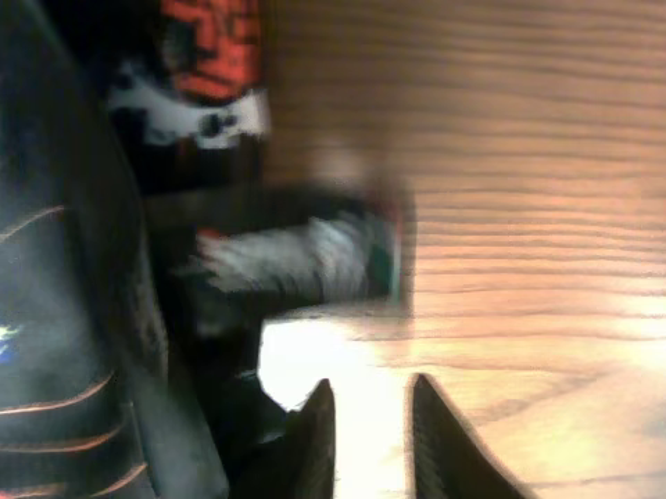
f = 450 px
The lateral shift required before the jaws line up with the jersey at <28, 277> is 6cm left.
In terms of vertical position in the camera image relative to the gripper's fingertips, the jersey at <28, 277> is further up.
